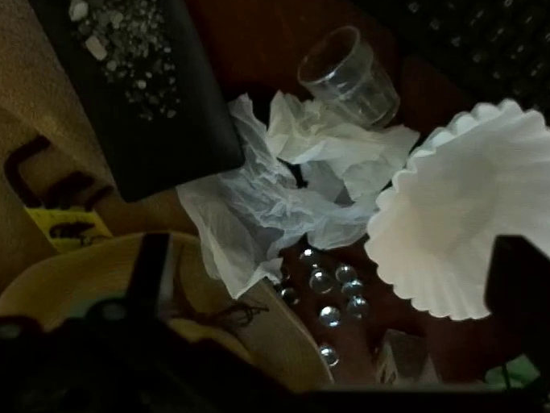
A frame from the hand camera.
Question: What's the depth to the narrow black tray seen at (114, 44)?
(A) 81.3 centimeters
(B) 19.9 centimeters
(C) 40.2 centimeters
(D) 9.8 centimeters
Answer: C

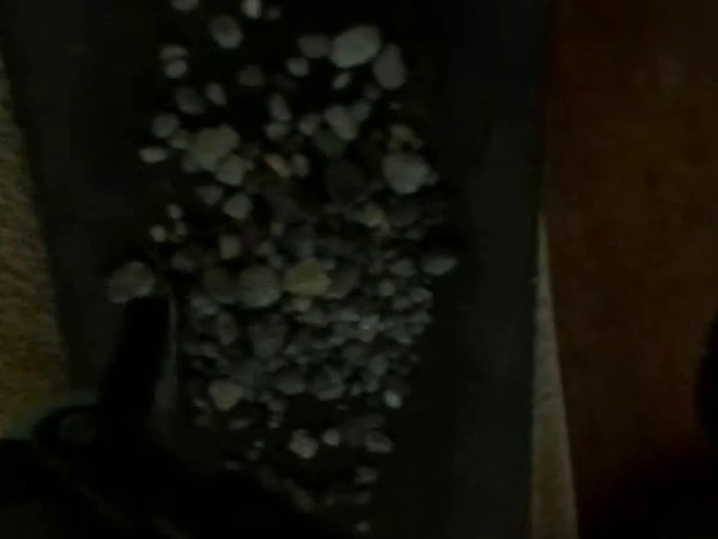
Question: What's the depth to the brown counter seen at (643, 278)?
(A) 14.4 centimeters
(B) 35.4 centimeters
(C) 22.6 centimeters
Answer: C

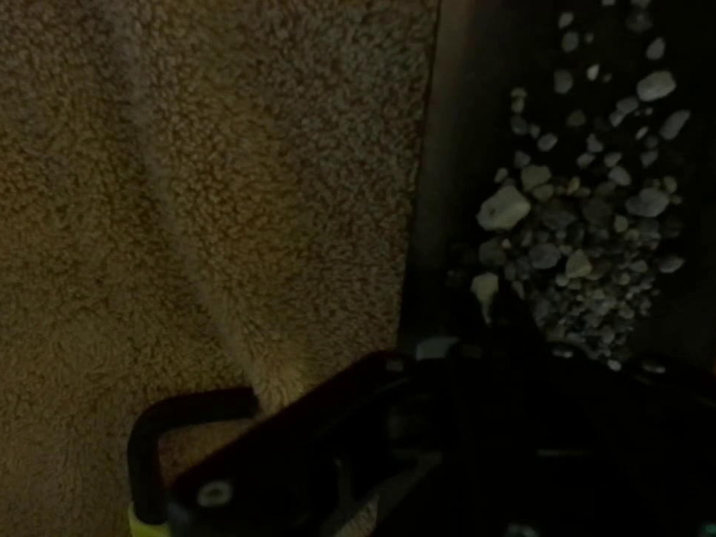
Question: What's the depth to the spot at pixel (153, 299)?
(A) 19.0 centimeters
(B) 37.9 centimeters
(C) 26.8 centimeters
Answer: A

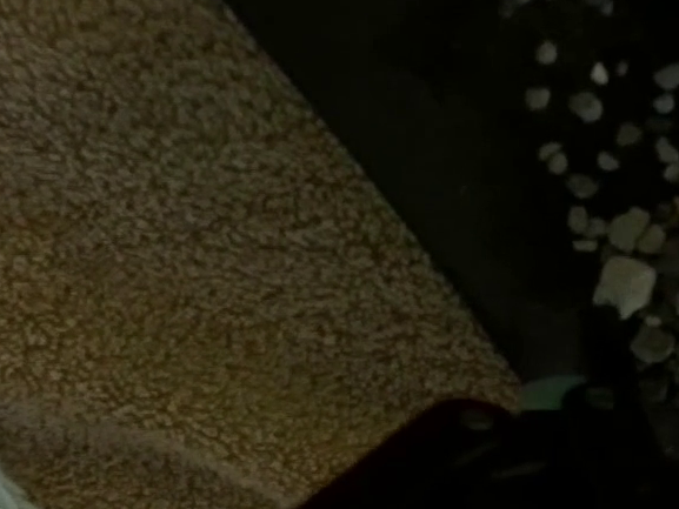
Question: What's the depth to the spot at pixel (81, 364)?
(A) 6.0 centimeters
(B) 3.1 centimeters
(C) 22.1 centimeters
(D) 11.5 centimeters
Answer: C

